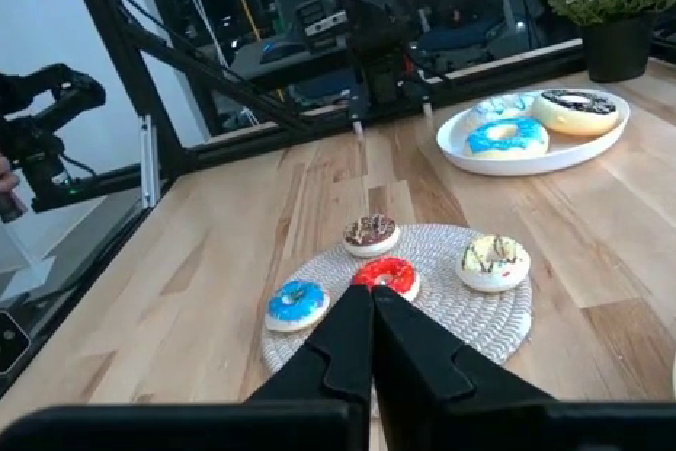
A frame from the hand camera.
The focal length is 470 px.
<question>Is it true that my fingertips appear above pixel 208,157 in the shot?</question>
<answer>No.</answer>
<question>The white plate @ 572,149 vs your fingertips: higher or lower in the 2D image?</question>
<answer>Higher.</answer>
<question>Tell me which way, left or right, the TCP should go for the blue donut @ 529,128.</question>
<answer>Right.</answer>
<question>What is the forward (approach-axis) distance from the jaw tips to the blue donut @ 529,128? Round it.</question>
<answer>0.37 m.</answer>
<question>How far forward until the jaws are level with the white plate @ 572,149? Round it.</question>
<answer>0.33 m.</answer>
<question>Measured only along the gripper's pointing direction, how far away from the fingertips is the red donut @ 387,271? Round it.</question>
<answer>0.21 m.</answer>
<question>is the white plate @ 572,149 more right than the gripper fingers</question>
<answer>Yes.</answer>
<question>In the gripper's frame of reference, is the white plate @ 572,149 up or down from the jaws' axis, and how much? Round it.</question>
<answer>Down by 0.03 m.</answer>
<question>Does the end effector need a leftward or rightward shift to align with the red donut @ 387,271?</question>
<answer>Right.</answer>
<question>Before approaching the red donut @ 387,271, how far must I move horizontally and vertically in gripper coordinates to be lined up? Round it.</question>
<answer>Right by 0.03 m and down by 0.09 m.</answer>
